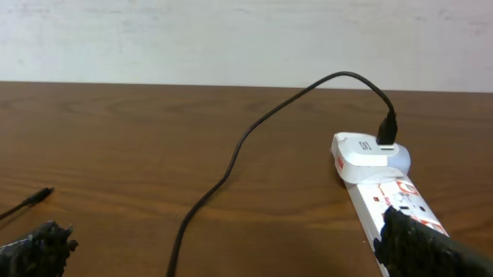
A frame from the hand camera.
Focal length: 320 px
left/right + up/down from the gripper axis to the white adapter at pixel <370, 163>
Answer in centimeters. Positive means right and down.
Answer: [15.5, 8.8]
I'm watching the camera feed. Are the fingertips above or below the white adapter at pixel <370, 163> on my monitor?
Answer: below
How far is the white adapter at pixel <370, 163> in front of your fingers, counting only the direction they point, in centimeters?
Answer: 20.5
